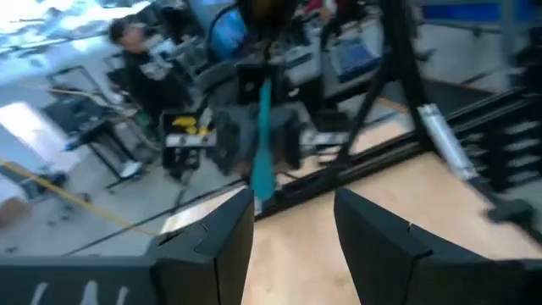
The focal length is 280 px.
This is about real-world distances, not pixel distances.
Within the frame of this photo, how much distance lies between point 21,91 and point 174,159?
19.530 feet

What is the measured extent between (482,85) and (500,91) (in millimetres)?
1897

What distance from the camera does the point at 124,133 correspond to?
454.5 cm

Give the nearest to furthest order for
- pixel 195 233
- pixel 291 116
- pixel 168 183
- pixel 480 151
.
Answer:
1. pixel 195 233
2. pixel 291 116
3. pixel 480 151
4. pixel 168 183

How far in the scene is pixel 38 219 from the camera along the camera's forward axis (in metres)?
4.496

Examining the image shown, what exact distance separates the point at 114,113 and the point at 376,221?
15.790 feet

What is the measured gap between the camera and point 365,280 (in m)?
0.082

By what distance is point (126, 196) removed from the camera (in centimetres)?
366.4

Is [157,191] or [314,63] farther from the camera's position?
[157,191]

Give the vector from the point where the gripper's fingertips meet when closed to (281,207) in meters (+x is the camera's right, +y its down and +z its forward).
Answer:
(0.009, 0.101, 0.522)

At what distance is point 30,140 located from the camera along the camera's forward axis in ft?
15.064

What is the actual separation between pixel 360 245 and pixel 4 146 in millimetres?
6127

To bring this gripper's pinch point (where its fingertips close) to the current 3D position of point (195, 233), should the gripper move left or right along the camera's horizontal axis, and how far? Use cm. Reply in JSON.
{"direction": "left", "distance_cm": 2.9}

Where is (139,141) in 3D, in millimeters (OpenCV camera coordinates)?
(-2254, -222, 4597)

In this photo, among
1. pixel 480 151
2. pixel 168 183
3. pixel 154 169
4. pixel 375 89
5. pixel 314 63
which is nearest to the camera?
pixel 375 89

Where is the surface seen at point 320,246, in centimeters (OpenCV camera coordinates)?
(8.7, 16.8, 50.1)

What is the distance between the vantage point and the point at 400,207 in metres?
0.488

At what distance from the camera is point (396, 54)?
47.7 centimetres

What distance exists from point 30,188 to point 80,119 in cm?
131.5

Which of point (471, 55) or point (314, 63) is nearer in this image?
point (314, 63)

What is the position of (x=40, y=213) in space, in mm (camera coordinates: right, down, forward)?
(-4030, 1003, 4687)

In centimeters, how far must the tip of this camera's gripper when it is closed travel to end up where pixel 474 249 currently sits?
39.2

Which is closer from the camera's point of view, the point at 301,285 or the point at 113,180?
the point at 301,285

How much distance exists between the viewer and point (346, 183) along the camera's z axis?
0.603 metres

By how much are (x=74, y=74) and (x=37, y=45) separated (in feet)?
2.087

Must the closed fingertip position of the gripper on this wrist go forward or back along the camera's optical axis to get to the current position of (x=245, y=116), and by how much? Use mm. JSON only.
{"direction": "forward", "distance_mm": 130}

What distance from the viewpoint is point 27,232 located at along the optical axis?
4264 mm
